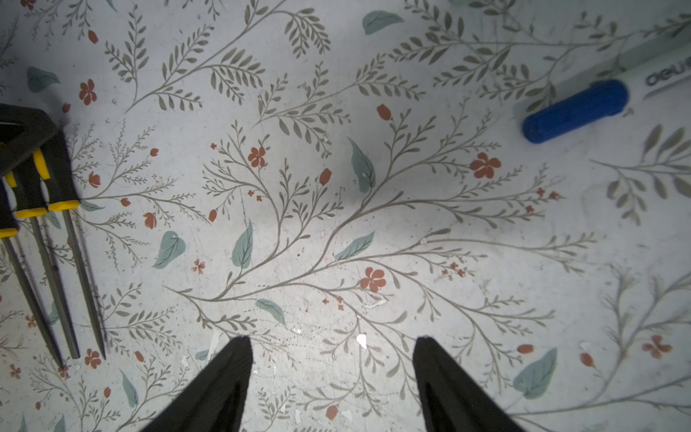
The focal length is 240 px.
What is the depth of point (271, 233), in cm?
16.8
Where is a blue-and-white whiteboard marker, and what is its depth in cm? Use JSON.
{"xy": [603, 101], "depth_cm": 11.6}
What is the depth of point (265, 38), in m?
0.158
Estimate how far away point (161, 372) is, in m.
0.195
